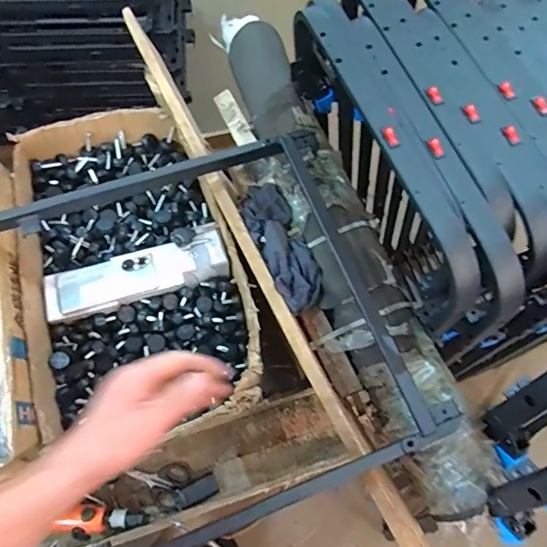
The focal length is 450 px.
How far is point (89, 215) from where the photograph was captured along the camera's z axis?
841 millimetres

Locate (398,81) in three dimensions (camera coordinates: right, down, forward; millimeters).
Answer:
(160, -245, 570)

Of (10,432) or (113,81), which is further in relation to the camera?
(113,81)

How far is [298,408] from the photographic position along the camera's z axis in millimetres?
806

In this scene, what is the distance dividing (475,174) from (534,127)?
0.112 meters

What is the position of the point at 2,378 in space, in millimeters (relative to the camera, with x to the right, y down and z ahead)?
(-356, 138, 585)

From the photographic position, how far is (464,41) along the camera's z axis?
2.016 feet

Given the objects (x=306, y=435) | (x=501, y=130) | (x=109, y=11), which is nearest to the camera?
(x=501, y=130)

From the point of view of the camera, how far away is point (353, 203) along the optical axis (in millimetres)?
699

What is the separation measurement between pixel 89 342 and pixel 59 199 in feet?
0.795

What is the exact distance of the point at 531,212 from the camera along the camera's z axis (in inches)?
20.49

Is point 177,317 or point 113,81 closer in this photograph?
point 177,317

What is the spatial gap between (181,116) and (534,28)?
1.861 ft

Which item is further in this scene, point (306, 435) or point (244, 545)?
point (244, 545)

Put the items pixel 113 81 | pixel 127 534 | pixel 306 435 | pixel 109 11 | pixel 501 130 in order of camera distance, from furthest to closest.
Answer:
pixel 113 81 > pixel 109 11 > pixel 306 435 > pixel 127 534 > pixel 501 130

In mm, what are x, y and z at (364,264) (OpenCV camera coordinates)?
(136, -14, 665)

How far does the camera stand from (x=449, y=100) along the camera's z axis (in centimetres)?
56.4

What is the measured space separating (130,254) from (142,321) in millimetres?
121

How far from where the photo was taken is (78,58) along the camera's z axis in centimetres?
129.0

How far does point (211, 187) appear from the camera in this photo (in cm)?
73.4

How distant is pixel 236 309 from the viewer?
748mm

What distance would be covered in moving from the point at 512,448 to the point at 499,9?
2.009ft

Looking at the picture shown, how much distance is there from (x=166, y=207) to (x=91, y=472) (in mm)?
545
